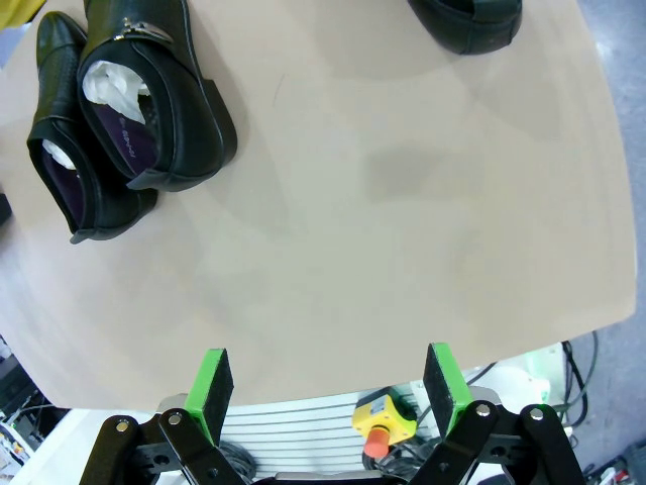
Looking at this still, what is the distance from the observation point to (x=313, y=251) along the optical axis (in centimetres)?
32.7

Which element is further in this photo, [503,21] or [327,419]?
[327,419]

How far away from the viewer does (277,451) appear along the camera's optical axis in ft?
2.379

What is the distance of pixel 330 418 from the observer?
62.9 cm

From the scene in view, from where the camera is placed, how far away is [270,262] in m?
0.344

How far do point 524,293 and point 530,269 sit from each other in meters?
0.025

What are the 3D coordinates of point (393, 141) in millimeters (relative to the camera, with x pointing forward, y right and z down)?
(270, 53, -82)

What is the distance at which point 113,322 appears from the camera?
0.458 m

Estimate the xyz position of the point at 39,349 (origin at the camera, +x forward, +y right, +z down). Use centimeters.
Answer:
(59.1, -60.6, 21.3)

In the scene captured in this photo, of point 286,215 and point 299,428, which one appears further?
point 299,428

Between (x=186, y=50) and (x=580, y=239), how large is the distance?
35.3 centimetres

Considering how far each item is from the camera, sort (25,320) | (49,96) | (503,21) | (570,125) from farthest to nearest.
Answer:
(25,320), (49,96), (570,125), (503,21)

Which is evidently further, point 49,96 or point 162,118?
point 49,96

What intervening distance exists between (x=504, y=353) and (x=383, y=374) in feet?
0.423

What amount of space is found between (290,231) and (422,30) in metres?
0.201

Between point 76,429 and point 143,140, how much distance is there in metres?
2.001

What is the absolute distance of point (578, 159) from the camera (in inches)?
9.20

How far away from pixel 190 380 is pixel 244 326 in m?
0.156

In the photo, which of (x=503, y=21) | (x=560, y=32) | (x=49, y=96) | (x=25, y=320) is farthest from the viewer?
(x=25, y=320)

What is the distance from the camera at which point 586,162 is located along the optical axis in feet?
0.763

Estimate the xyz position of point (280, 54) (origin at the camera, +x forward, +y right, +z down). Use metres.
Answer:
(0.259, -0.035, -0.153)

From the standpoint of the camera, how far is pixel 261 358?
1.324 feet

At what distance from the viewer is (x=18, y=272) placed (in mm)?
495
